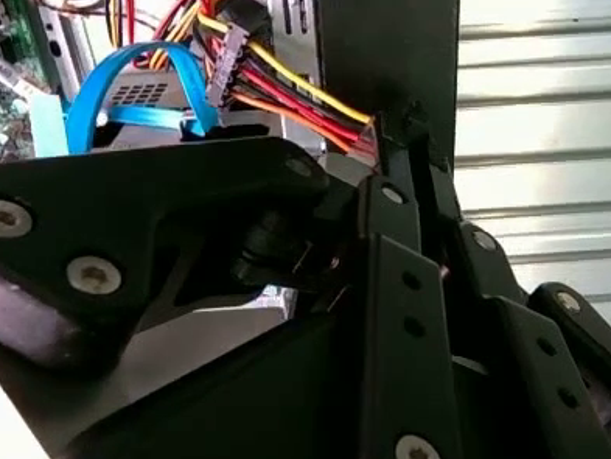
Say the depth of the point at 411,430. 7.0 centimetres, roughly.
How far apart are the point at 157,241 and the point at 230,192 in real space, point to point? Somewhere around 1.6 centimetres.
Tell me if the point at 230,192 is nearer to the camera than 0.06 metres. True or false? false
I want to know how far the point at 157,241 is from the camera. Somewhere near 9.1 centimetres.
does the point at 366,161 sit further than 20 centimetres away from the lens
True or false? false
